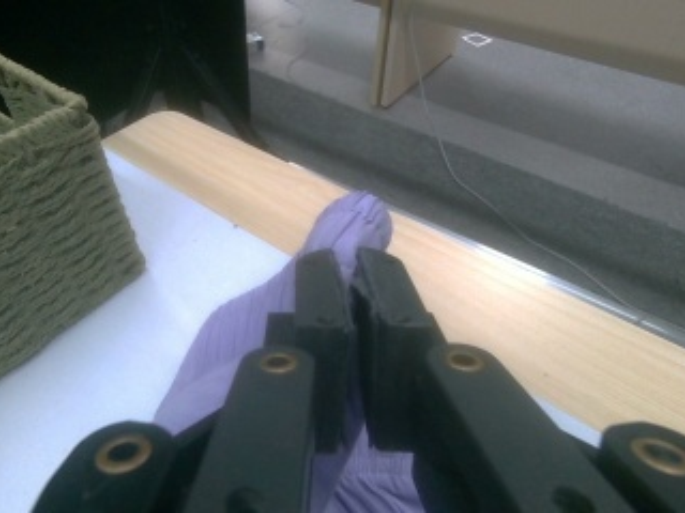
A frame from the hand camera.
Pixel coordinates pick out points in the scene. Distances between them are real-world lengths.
A straight line from pixel (585, 176) to pixel (632, 289) would be 1.3 ft long.
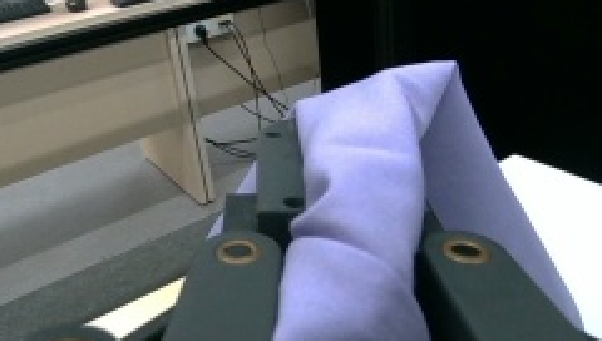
A straight line from pixel (161, 58) to pixel (116, 216) would be 2.1 ft long.
